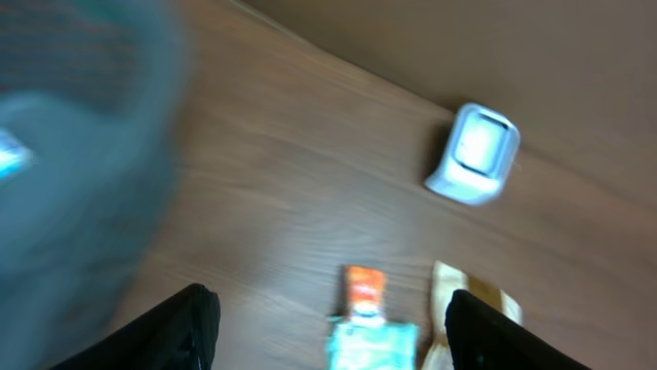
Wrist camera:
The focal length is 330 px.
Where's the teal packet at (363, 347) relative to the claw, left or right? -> right
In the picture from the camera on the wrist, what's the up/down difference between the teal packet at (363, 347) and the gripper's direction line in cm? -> down: 31.2
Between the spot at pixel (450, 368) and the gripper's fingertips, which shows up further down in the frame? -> the spot at pixel (450, 368)
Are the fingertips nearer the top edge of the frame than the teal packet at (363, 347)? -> yes
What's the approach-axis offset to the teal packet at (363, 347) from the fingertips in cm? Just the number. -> 22.9
